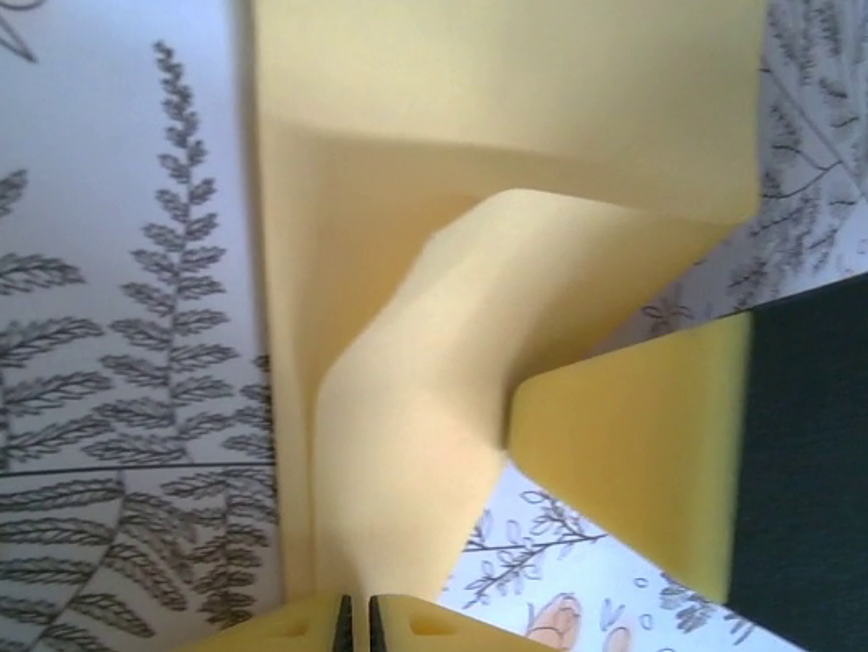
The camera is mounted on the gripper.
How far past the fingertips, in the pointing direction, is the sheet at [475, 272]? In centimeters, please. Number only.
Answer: 2.6
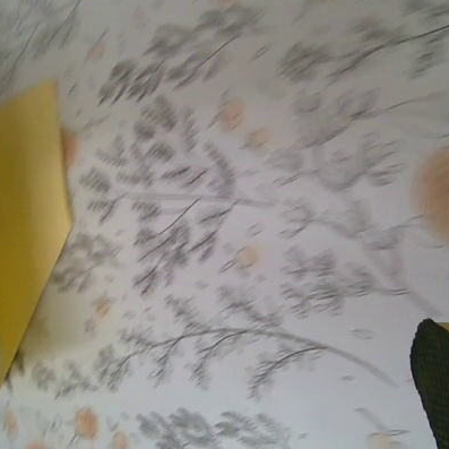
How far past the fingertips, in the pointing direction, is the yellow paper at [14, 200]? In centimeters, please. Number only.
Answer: 19.3
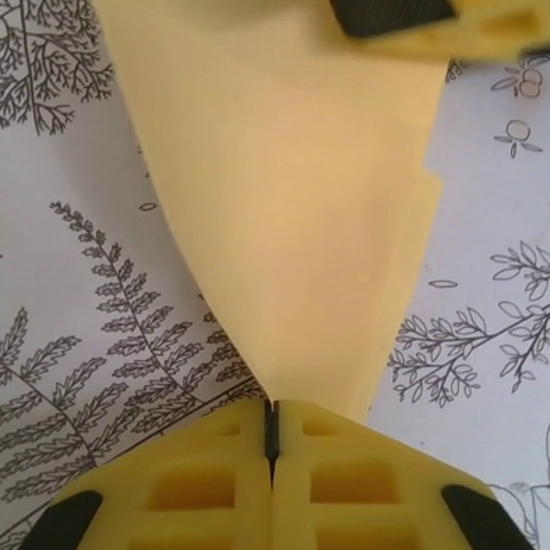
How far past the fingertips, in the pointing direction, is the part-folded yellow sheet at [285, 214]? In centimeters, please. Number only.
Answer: 3.0
